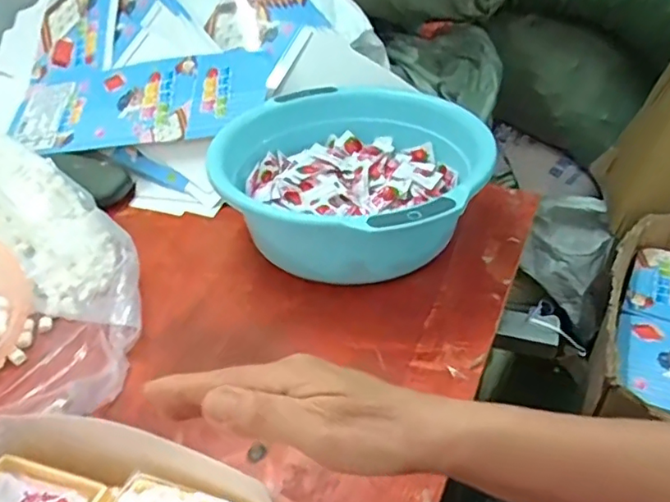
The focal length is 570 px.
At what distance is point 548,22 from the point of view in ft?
3.92

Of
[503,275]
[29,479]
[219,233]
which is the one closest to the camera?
[29,479]

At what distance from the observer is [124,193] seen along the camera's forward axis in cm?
73.9

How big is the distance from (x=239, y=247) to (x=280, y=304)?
99 millimetres

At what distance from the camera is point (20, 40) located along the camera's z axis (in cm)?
88.2

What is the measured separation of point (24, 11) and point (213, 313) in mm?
662

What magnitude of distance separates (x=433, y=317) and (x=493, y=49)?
0.62 metres

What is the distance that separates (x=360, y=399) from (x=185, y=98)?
23.13 inches

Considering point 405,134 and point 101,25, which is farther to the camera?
point 101,25

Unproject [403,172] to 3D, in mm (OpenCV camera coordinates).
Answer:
(84, -96, 704)

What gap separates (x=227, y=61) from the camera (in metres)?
0.76

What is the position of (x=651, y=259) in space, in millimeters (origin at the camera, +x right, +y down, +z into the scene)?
(454, 12, 823)

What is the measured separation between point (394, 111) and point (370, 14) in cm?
26.7

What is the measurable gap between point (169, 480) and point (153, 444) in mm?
22

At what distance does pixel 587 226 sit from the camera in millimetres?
1131

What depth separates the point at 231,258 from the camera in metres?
0.63

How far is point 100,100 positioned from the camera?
78.6cm

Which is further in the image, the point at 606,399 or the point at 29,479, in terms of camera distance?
the point at 606,399

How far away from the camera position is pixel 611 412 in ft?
2.12

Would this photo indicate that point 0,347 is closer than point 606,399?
Yes

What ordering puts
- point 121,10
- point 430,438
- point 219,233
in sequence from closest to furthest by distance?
point 430,438 < point 219,233 < point 121,10

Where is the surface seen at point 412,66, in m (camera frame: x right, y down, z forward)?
(0.126, -0.300, 0.931)

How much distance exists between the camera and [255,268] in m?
0.62
